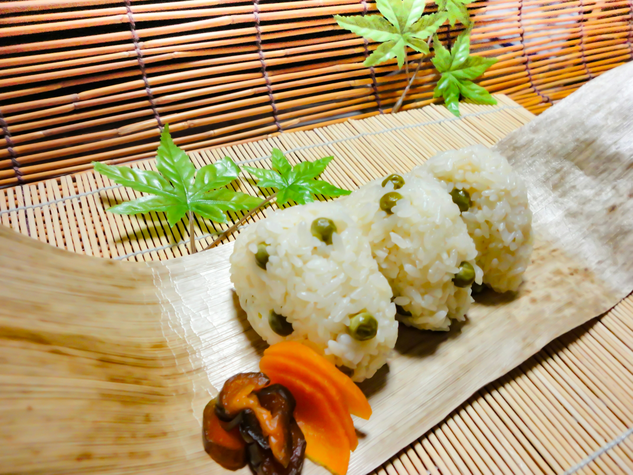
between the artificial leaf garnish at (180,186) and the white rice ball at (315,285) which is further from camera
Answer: artificial leaf garnish
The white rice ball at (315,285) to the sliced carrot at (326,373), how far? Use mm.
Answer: 26
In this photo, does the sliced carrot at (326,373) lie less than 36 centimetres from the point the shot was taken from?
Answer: Yep.
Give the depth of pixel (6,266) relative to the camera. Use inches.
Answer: 6.0
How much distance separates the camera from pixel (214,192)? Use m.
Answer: 0.221
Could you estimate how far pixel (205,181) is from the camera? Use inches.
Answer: 8.8
